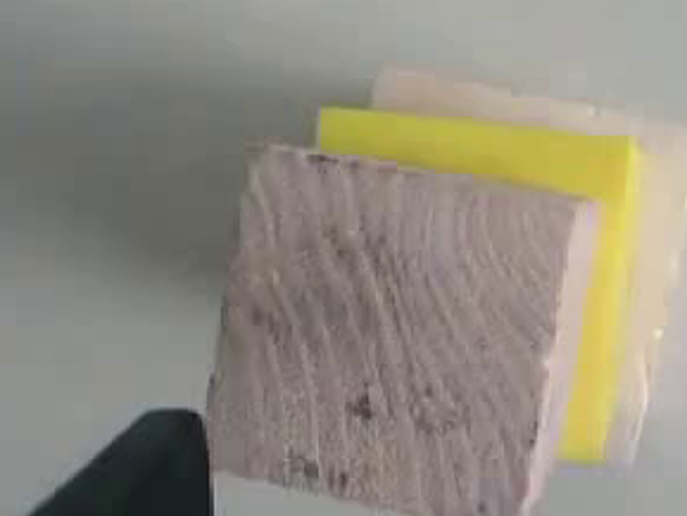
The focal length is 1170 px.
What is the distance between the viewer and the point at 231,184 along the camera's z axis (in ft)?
1.24

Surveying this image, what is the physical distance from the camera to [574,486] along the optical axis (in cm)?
35.3

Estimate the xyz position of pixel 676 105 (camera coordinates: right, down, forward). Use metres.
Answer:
(0.099, -0.045, 0.338)

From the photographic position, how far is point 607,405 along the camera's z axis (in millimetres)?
219

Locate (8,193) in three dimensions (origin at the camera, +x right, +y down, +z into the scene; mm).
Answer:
(-109, -22, 401)

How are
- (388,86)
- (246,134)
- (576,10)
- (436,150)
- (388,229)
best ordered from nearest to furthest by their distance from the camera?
(388,229) < (436,150) < (388,86) < (576,10) < (246,134)

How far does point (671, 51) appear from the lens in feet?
1.11

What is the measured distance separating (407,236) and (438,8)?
8.14 inches

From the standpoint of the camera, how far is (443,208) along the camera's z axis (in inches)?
6.49

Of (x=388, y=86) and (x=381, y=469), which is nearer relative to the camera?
(x=381, y=469)

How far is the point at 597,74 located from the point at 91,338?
18.3cm

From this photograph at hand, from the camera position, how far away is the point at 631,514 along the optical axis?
34.9 centimetres

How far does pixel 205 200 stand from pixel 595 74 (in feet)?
0.43

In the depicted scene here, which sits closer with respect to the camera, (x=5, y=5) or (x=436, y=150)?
(x=436, y=150)

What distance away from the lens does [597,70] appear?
34.4 centimetres

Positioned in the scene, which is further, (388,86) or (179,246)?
(179,246)

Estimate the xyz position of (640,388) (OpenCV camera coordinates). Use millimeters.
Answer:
(69, 30, 269)

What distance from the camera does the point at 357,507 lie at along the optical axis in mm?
374

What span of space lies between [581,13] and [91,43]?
160mm

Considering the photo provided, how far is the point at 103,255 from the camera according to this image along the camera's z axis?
392 millimetres

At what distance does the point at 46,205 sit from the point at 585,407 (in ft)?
0.77

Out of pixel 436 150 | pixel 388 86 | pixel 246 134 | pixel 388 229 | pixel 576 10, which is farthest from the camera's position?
pixel 246 134

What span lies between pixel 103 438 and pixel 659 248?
207 millimetres
